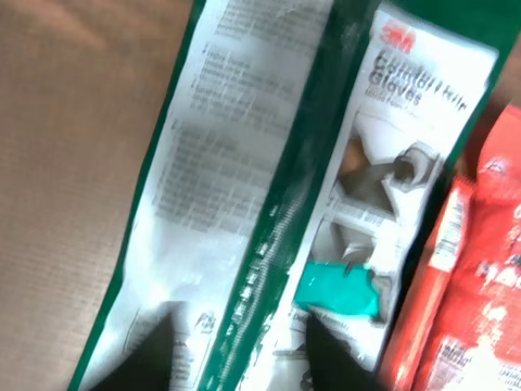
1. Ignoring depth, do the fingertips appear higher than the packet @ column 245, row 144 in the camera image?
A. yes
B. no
B
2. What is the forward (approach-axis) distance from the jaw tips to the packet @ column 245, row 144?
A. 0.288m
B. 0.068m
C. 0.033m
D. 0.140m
B
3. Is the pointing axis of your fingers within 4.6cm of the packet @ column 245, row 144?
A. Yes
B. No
A
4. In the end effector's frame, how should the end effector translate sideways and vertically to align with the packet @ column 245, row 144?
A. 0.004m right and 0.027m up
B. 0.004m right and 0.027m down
A
